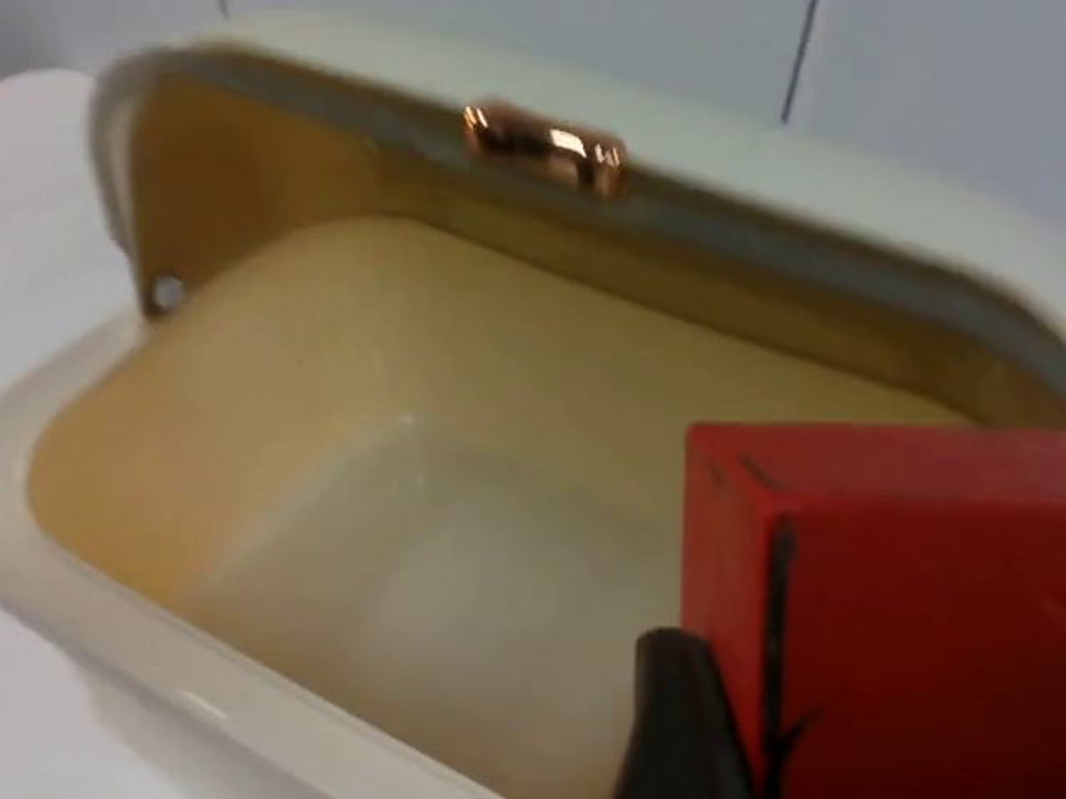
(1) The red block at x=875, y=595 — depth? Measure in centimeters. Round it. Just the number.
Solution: 9
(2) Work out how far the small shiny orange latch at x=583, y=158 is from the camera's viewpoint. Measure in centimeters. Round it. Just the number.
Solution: 27
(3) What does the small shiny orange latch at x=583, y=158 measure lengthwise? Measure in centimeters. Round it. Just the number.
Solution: 5
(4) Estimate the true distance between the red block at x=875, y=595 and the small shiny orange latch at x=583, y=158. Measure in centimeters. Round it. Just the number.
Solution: 20
